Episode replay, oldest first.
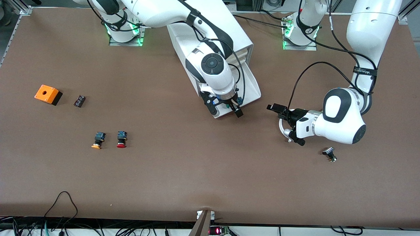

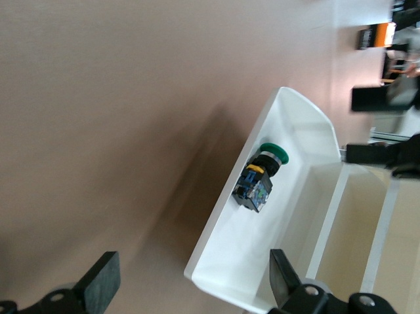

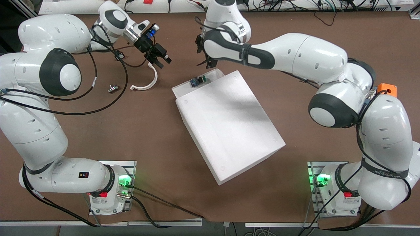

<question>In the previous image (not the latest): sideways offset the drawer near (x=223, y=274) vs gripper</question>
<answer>About 1 inch to the right, I think.</answer>
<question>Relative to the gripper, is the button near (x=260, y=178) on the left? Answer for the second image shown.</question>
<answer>no</answer>
